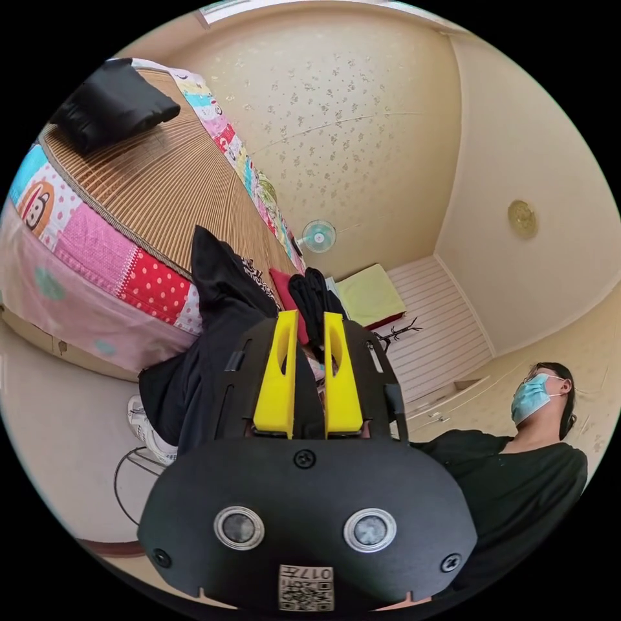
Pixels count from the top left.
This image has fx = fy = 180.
How much further from the camera does the spot at pixel column 462, row 337 appear to be than the spot at pixel column 231, row 321? Answer in a sentence.
The front-to-back separation from the spot at pixel column 231, row 321 back to the spot at pixel column 462, row 337 is 2.58 m.
is the spot at pixel column 362, row 294 behind the spot at pixel column 329, row 180 depth-wise
(Y/N)
Y
Please determine how far apart the spot at pixel column 332, row 260 and the spot at pixel column 409, row 355 are. Answer in a sentence.
Going straight from the spot at pixel column 332, row 260 to the spot at pixel column 409, row 355 covers 2.30 m.
Where along the depth axis is the spot at pixel column 420, row 370, counting from the camera? Answer in a sentence.
The spot at pixel column 420, row 370 has a depth from the camera of 2.99 m.
distance camera the spot at pixel column 409, row 355
Answer in a sentence.
The spot at pixel column 409, row 355 is at a depth of 3.13 m.
What's the distance between the spot at pixel column 231, row 321 and the spot at pixel column 420, row 370? Answer in a sentence.
The spot at pixel column 231, row 321 and the spot at pixel column 420, row 370 are 3.55 m apart.
Depth estimate for the spot at pixel column 332, row 260, please. Answer in a sentence.
The camera is separated from the spot at pixel column 332, row 260 by 3.19 m.
